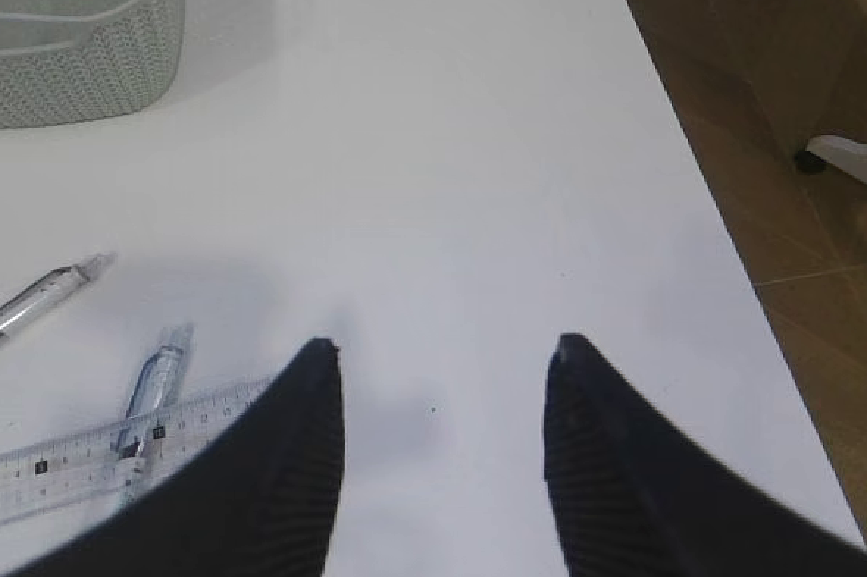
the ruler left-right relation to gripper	left
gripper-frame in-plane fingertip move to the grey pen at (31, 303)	19.0 centimeters to the left, then 11.0 centimeters down
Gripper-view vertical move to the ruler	down
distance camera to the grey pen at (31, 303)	34.3 centimeters
